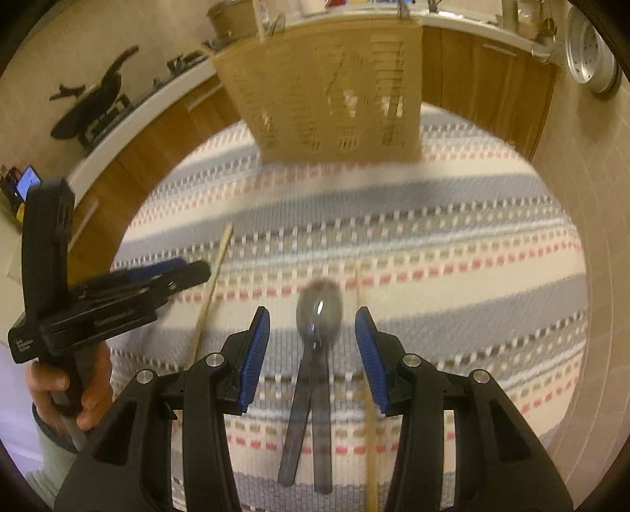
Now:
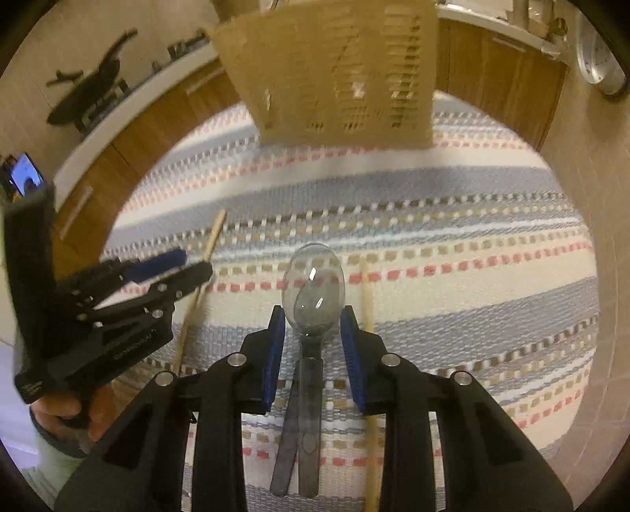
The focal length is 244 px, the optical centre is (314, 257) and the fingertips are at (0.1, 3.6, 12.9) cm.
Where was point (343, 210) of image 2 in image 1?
[339, 223]
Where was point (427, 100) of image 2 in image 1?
[414, 118]
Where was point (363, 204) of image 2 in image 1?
[357, 216]
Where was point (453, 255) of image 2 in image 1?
[440, 259]
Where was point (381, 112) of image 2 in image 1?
[372, 132]
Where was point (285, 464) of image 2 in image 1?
[292, 455]
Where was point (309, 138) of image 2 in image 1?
[307, 157]
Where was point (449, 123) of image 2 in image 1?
[438, 137]
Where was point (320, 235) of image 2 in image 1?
[319, 245]
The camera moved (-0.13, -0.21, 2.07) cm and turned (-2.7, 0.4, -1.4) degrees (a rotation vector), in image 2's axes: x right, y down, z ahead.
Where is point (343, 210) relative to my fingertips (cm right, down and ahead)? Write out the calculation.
Same point in image 1: (339, 223)
Lens distortion: small
With the camera's turn undone = (339, 223) rotated by (2.7, -0.4, 1.4) degrees = (338, 212)
Shift in x = 338 - 343 = -5 px, too small to triangulate
Depth by eye ≈ 19.0 cm
Right of the camera = (x - centre x) · depth / focal length = (343 - 314) · 19.0 / 244 = 2.3 cm
Down from the camera = (y - centre y) · depth / focal length = (210 - 257) · 19.0 / 244 = -3.7 cm
Offset = (right, down, depth) - fingertips = (2.3, -3.7, 19.0) - (0.1, 3.6, 12.9) = (2.2, -7.3, 6.1) cm
Between the fingers? no
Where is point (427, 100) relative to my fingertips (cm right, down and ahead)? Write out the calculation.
Same point in image 1: (414, 118)
Lens distortion: too large to triangulate
Depth by eye ≈ 15.3 cm
Right of the camera ≈ 9.2 cm
Down from the camera ≈ -12.9 cm
Offset = (right, down, depth) - fingertips = (9.2, -12.9, 15.3) - (0.1, 3.6, 12.9) = (9.1, -16.5, 2.4) cm
Between the fingers? no
